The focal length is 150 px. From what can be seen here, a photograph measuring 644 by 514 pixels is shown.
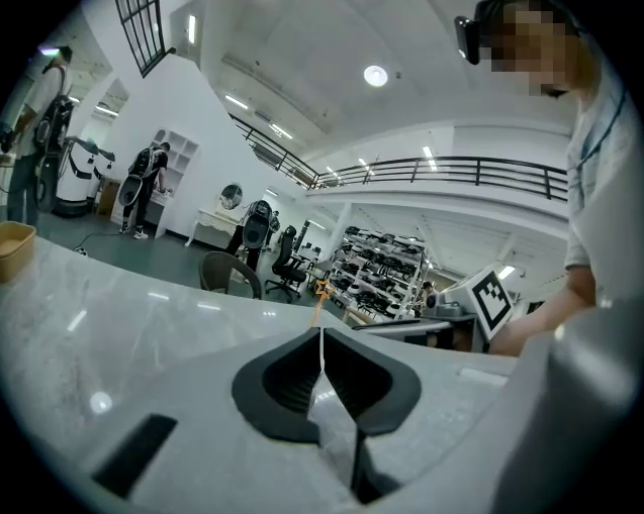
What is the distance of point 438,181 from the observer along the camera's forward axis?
2360 mm

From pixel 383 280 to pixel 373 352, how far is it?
2961 millimetres

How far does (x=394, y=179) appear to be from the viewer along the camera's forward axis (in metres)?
3.11

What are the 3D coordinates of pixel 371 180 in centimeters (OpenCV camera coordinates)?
(127.9, -198.2, 358.0)

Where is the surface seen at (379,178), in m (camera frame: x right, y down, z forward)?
(1.450, -1.982, 3.443)

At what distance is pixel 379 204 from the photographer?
3.10 m

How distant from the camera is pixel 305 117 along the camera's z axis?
3.98 metres

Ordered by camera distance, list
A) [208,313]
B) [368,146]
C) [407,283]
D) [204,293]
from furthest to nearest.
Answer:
1. [368,146]
2. [407,283]
3. [204,293]
4. [208,313]

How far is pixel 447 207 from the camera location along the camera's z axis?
6.752 ft

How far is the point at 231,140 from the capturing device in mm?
2408

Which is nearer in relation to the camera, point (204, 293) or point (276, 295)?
point (204, 293)

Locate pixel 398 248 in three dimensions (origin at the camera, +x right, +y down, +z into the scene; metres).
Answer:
(1.376, -0.142, 2.564)

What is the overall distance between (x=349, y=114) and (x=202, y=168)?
435.6 centimetres

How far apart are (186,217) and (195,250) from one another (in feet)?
2.31

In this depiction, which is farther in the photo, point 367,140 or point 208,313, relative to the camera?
point 367,140

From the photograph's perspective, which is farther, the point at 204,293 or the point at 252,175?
the point at 252,175

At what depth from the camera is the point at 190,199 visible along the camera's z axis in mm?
2269

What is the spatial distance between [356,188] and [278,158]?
283.0cm

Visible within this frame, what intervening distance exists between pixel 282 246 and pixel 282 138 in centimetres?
455.0

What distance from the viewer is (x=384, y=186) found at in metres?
2.99

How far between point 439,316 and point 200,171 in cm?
364.9

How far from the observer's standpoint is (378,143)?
12.316 feet

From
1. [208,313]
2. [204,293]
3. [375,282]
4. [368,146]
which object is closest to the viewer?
[208,313]
